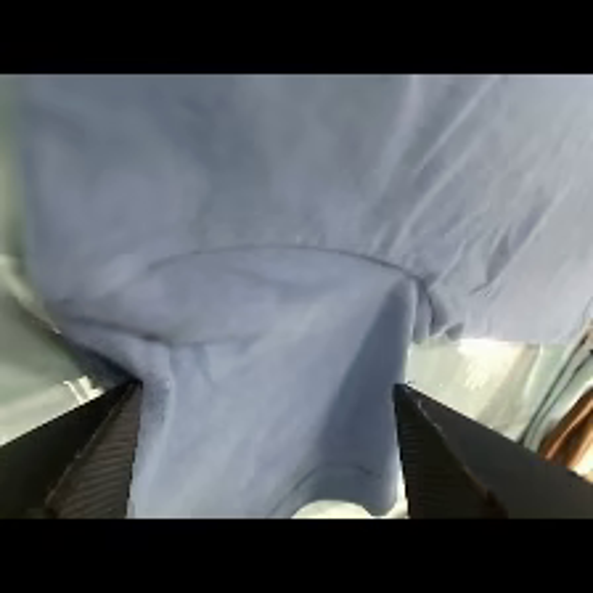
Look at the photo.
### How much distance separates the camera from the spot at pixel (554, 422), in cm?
73.8 cm

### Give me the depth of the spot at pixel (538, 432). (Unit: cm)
73.7 cm

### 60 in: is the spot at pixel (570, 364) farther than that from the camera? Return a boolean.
False

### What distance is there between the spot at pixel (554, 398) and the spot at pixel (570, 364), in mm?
45 mm

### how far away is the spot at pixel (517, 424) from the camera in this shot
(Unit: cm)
69.0 cm

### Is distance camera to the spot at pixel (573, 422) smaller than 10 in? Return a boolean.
False

